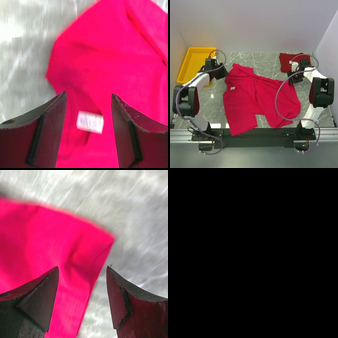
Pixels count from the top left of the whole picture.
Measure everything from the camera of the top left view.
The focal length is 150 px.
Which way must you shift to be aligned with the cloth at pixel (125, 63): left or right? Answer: right
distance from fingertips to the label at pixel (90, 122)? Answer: ~4.2 in
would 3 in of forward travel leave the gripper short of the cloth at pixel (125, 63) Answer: yes
